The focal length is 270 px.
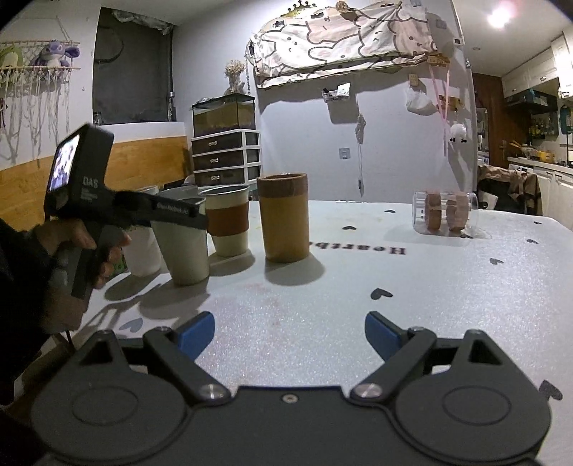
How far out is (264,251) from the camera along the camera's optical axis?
41.9cm

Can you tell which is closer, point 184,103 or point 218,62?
point 218,62

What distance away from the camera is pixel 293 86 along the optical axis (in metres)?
1.174

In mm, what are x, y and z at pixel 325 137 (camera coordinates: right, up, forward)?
(164, 547, 1224)

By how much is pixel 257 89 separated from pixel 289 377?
144.4 cm

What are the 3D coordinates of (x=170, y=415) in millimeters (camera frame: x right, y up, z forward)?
(-26, -35, 44)

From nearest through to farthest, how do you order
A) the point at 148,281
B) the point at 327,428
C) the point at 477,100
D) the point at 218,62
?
the point at 327,428
the point at 148,281
the point at 218,62
the point at 477,100

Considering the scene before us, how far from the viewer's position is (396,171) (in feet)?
3.786

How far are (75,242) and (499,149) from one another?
3.621 m

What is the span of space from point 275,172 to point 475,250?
46.56 inches

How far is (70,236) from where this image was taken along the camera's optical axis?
0.153 meters

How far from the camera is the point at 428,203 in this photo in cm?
42.4

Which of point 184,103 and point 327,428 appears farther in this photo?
point 184,103

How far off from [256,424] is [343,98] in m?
1.317

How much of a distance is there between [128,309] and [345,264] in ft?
0.922

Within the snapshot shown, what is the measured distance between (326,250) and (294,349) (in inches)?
8.52

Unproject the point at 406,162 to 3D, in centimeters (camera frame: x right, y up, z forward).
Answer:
(53.3, 40.3, 111.8)

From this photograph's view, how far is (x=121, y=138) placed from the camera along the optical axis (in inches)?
42.94

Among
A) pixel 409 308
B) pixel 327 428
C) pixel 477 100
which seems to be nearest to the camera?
pixel 327 428

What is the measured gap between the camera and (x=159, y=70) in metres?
1.284

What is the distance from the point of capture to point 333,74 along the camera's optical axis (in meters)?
1.052

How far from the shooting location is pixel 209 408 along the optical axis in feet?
0.163

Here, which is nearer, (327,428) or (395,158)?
(327,428)
